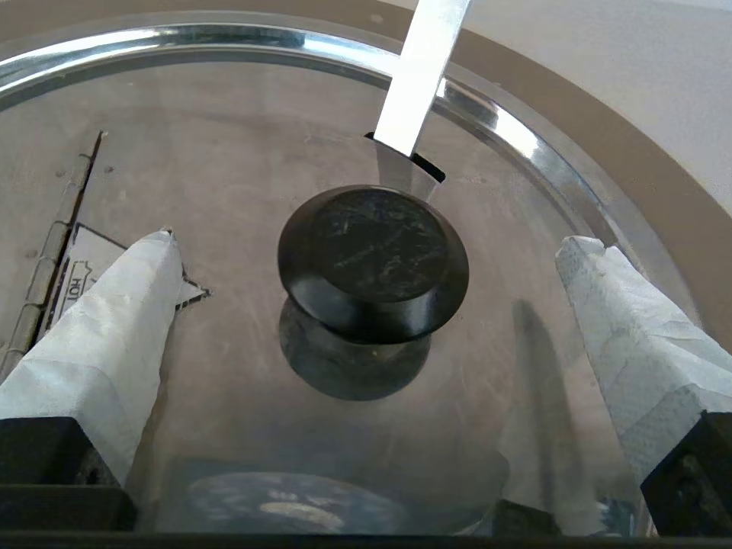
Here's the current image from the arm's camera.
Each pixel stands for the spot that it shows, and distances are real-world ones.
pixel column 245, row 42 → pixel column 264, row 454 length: 16 cm
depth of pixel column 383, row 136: 18 cm
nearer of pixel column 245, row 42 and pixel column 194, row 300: pixel column 194, row 300
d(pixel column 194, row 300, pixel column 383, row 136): 9 cm
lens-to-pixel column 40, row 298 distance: 13 cm
